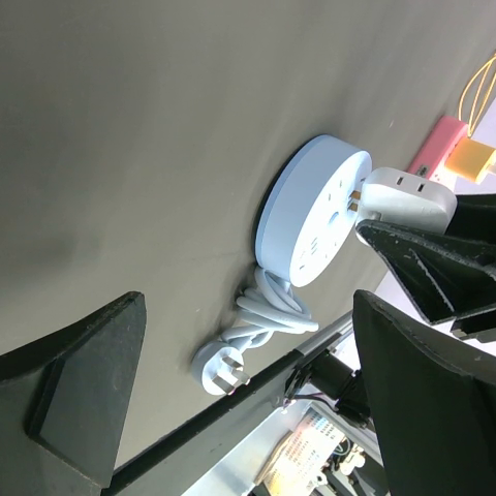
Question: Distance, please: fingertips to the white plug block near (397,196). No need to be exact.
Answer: 14 cm.

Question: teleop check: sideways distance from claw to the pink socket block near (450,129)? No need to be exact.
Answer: Right 24 cm.

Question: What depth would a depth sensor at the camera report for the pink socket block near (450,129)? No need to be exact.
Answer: 48 cm.

